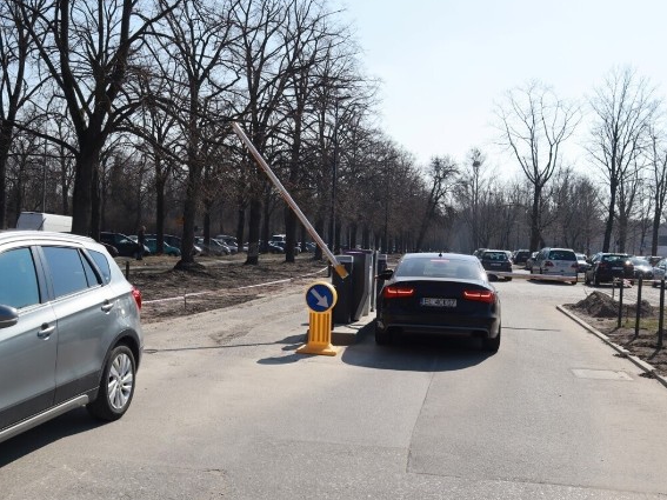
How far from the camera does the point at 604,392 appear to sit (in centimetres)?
924

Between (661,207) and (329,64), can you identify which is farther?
(661,207)

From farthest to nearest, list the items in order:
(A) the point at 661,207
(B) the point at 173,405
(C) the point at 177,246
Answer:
(A) the point at 661,207 → (C) the point at 177,246 → (B) the point at 173,405

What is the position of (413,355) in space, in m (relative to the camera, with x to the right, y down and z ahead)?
(1.19, 1.59, 11.44)

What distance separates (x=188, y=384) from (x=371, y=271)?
7.39m

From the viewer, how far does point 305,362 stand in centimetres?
1041

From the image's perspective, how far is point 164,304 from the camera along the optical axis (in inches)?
714

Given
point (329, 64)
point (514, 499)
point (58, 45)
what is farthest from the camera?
point (329, 64)

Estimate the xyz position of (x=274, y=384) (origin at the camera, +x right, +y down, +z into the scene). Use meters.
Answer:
(-0.69, 1.57, 8.81)

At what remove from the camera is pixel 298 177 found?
3821cm

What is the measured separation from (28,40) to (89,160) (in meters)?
4.84

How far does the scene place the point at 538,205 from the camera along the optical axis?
68.9 meters

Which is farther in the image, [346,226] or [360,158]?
[346,226]

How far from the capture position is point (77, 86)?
21987 millimetres

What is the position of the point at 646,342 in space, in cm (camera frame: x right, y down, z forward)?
(551, 164, 1369)

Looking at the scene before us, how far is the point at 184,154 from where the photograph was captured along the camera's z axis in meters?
21.0

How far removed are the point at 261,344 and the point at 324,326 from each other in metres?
1.23

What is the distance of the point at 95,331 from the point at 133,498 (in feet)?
6.02

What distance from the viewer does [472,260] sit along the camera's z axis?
41.0ft

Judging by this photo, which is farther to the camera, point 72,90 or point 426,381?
point 72,90

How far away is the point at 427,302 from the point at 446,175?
232ft

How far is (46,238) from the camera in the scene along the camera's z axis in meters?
6.05

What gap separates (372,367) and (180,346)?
3.03 metres
